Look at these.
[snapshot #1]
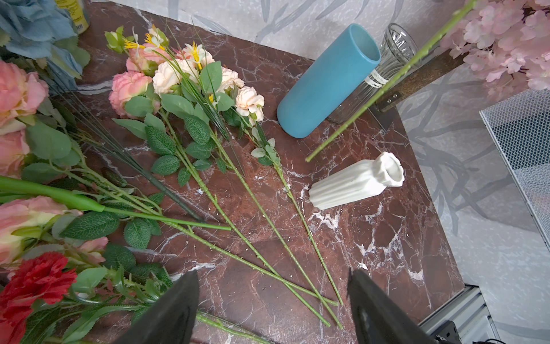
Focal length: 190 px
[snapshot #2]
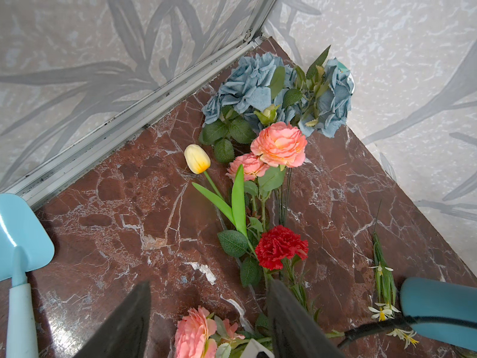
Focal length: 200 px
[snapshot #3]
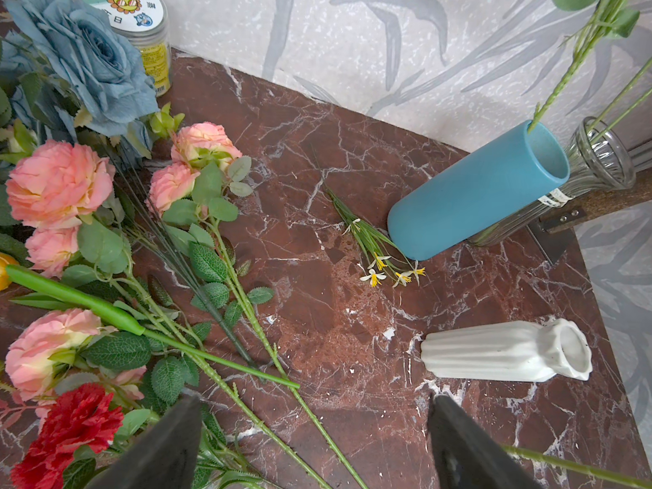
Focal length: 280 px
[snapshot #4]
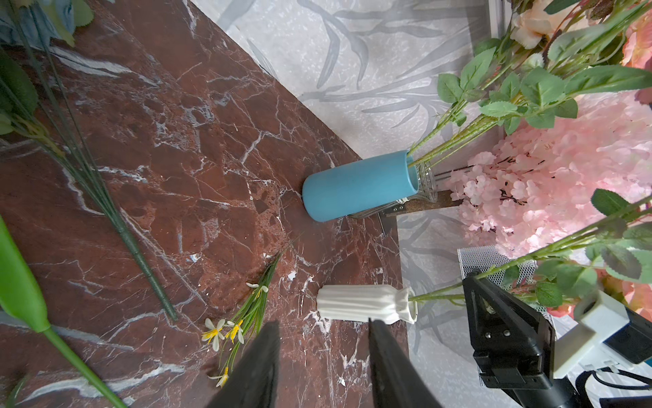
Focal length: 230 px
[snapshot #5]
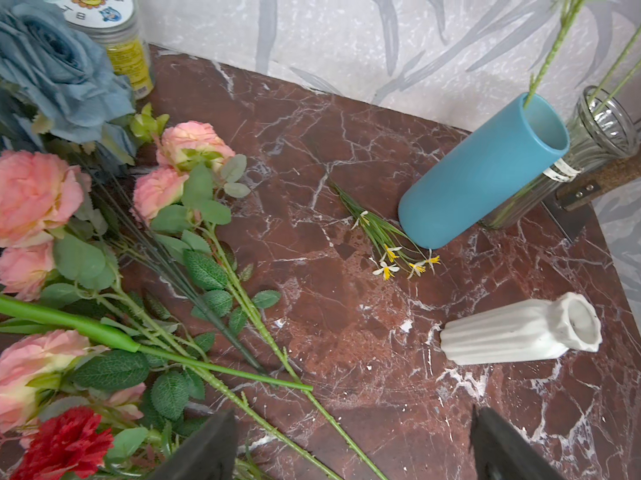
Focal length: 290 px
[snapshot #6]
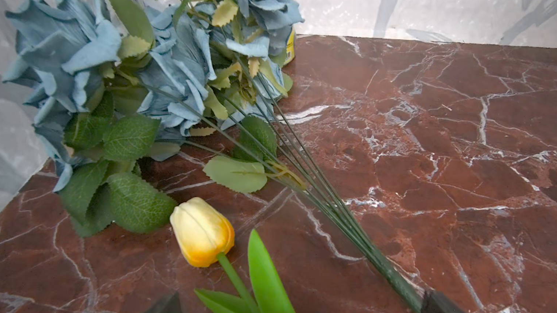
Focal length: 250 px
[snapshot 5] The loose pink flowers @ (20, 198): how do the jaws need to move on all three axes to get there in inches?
Left: 9.0 in; up: 1.3 in; forward: 5.2 in.
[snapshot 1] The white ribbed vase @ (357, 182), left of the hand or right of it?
Right.
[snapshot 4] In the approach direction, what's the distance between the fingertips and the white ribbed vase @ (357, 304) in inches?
8.3 in.
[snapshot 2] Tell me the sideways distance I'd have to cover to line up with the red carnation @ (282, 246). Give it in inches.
Right: 3.8 in.
